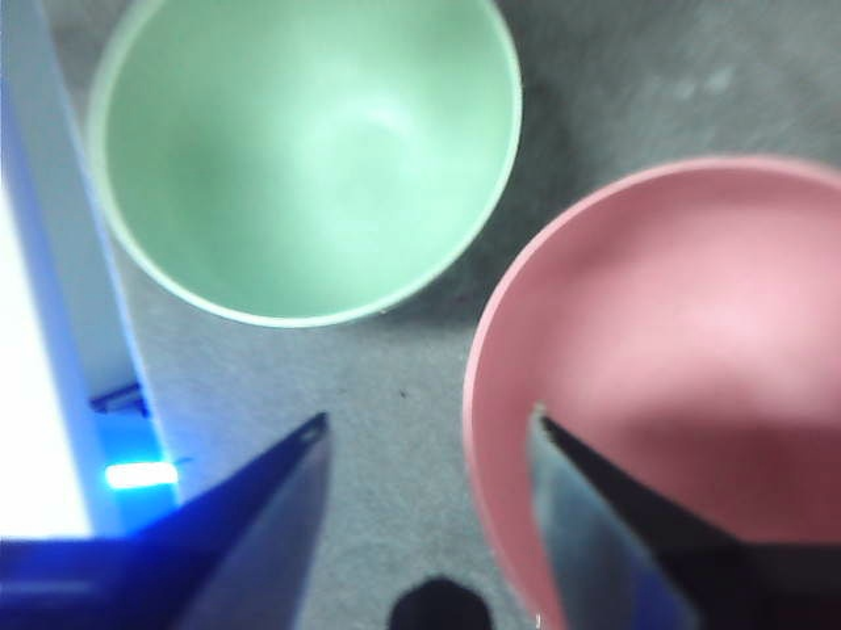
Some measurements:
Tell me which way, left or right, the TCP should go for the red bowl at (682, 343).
Right.
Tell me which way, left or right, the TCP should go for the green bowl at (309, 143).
Left.
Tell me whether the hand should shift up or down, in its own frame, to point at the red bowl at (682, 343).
Down.
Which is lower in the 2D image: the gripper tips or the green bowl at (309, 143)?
The gripper tips.
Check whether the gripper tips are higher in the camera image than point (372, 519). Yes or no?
Yes.
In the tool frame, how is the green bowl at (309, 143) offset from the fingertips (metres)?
Left: 0.054 metres, then up: 0.047 metres, then forward: 0.161 metres.
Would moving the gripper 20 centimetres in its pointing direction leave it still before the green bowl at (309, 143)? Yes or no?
No.
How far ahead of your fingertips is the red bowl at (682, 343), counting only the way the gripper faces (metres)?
About 0.097 metres.
